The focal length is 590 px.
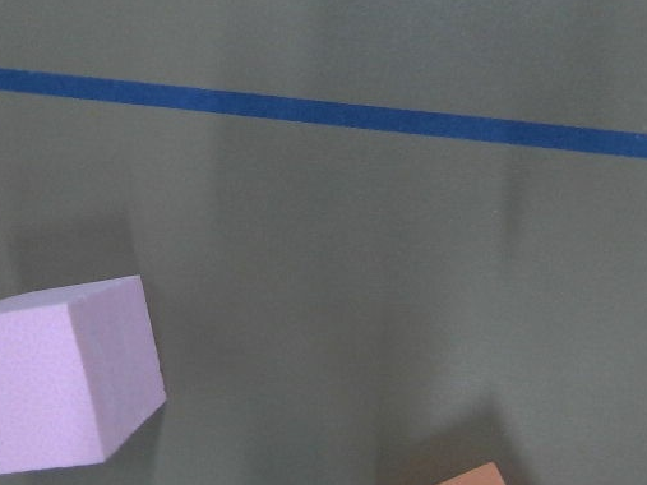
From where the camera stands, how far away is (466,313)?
0.844 ft

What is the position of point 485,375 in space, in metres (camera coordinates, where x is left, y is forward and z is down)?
(-0.072, 0.259, 0.060)

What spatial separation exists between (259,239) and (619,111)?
16.3cm

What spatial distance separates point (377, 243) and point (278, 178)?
0.052 metres

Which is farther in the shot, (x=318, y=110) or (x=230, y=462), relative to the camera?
(x=230, y=462)

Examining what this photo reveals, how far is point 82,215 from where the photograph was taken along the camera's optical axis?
27.6cm

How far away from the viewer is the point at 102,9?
265 millimetres

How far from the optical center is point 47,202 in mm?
278

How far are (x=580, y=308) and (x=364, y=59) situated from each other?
0.142 meters

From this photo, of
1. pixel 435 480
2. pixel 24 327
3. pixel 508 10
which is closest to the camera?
pixel 24 327

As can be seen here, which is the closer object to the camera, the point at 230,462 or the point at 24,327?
the point at 24,327

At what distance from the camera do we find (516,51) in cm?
24.3

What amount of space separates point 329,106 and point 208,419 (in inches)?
6.09

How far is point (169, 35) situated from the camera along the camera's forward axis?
0.861 ft

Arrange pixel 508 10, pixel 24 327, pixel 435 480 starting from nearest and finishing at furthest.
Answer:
pixel 24 327
pixel 508 10
pixel 435 480

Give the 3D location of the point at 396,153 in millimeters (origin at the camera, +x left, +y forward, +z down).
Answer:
(-32, 254, -38)

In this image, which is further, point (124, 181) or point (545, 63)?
point (124, 181)

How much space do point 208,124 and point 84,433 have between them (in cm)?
13.5

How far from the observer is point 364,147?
0.256m

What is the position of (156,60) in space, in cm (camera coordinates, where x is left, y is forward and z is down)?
(7.4, 26.4, -8.0)

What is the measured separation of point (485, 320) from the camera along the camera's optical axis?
10.10 inches

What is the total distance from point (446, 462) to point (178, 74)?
0.212m

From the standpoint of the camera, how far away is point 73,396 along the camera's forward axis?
8.55 inches
